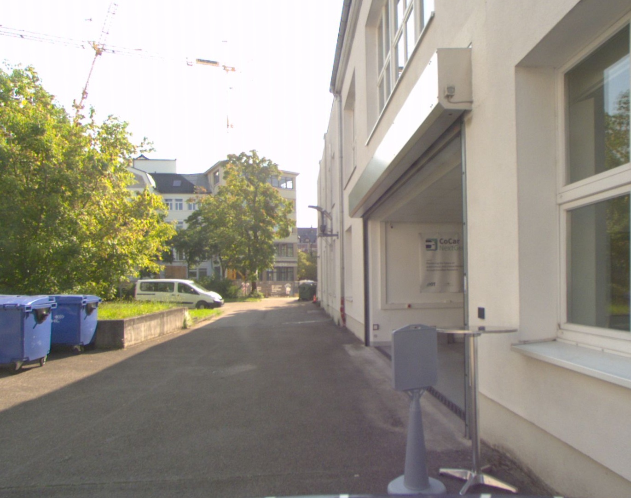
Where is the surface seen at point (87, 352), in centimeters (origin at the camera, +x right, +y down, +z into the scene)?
(-534, 248, 1019)

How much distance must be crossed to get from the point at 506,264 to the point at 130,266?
1487cm

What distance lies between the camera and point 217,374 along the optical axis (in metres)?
8.22

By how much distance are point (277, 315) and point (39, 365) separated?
1392 centimetres

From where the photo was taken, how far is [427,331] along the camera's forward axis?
1012 centimetres

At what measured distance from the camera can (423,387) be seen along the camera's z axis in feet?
8.77

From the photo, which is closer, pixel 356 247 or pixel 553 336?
pixel 553 336

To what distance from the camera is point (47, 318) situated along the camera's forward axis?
8430mm

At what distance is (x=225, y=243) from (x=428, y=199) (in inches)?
1369

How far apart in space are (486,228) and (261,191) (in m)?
40.0

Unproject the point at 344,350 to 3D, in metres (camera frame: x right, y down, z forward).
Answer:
(0.76, 2.55, 10.26)

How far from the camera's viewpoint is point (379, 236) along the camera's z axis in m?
10.3

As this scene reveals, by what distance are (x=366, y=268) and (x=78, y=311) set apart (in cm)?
648

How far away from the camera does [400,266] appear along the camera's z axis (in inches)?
402

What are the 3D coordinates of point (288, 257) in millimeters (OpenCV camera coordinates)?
(-4260, 1668, 73359)

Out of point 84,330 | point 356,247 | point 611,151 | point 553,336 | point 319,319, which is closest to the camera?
point 553,336

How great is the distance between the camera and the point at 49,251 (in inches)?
480

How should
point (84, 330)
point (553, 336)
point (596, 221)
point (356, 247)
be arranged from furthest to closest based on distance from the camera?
point (356, 247)
point (84, 330)
point (553, 336)
point (596, 221)

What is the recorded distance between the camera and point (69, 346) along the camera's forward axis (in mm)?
9321

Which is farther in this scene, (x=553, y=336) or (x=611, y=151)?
(x=611, y=151)

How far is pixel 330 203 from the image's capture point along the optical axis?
64.9ft

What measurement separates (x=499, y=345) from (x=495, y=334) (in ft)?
0.35

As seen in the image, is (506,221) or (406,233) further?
(406,233)
